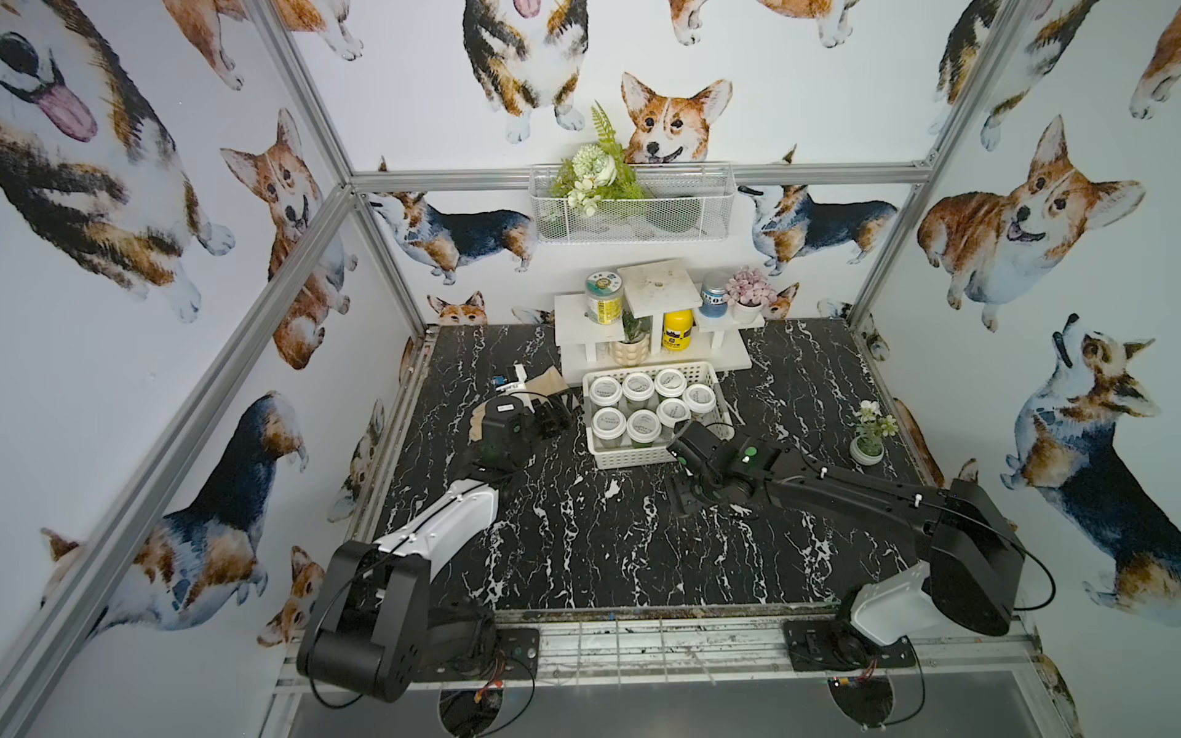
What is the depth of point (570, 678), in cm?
73.2
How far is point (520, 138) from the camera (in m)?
0.90
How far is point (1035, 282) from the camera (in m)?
0.75
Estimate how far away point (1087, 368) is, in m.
0.67
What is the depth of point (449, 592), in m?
0.82
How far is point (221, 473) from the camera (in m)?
0.62
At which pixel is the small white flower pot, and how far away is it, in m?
(867, 448), 0.942 m
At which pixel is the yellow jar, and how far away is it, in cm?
(678, 324), 108.6 cm
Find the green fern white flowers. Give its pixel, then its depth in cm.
(601, 172), 78.6 cm
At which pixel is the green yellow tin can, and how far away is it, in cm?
(604, 289), 96.5 cm
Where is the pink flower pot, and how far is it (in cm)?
(747, 291), 94.3 cm
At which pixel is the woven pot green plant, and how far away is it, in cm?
(633, 349), 107.7 cm
